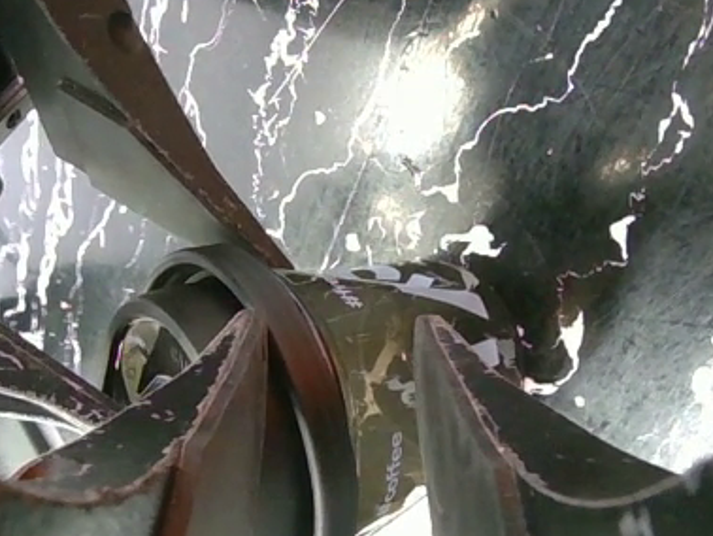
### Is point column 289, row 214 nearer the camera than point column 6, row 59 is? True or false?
false

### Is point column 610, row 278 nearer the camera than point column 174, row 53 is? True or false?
true

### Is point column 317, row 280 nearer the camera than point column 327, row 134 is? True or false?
true

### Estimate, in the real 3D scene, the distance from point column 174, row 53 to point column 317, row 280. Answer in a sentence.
That's roughly 8.1 inches.

